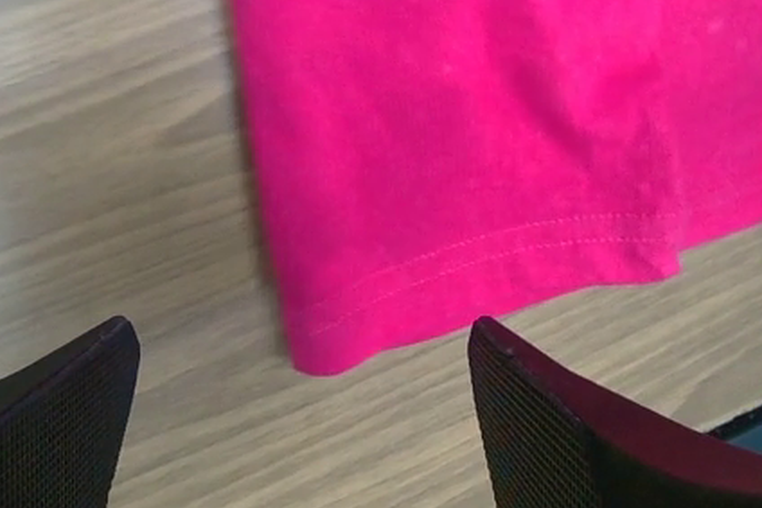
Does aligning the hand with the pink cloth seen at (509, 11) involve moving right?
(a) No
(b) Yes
(b) Yes
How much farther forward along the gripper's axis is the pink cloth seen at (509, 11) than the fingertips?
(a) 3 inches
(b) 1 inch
(a) 3 inches
